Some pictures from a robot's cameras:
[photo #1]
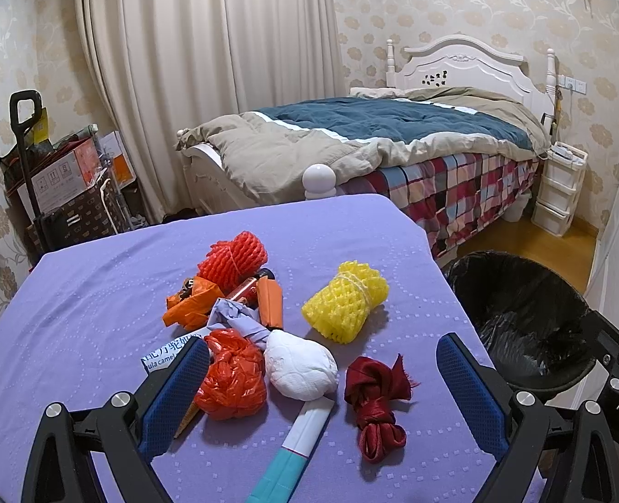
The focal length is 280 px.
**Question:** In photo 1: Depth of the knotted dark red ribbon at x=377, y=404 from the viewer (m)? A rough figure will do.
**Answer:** Roughly 0.16 m

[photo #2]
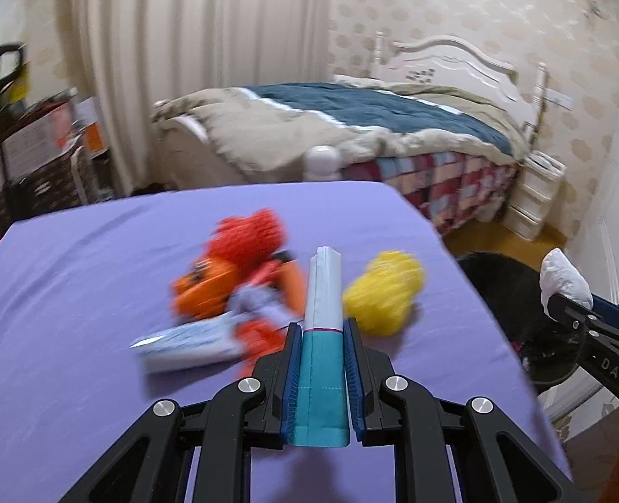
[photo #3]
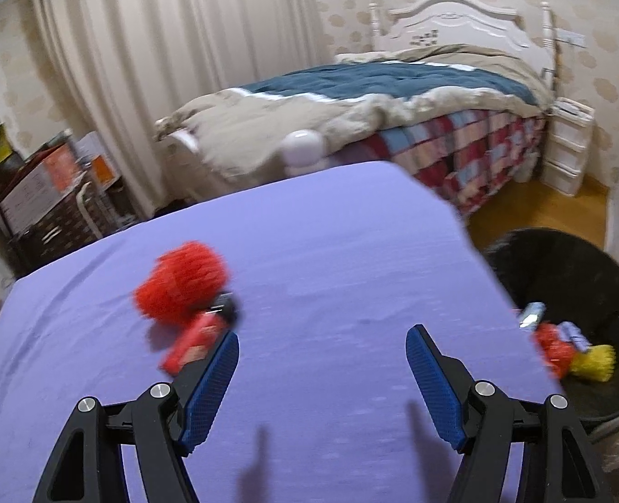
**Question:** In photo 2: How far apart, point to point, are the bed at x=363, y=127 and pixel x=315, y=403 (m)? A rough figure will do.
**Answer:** Roughly 0.60 m

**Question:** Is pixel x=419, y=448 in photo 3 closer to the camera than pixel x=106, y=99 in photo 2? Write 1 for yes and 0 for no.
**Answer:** 1

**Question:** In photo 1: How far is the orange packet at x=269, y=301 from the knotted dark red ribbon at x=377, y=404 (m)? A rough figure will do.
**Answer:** Roughly 0.13 m

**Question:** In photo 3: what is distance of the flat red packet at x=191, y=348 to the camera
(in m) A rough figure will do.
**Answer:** Roughly 0.16 m

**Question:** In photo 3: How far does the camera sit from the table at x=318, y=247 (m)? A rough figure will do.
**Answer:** Roughly 0.23 m

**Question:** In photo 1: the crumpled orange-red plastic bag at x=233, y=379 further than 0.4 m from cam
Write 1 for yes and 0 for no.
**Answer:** 0

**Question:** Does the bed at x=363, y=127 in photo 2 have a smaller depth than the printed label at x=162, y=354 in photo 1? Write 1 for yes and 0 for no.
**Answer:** 0

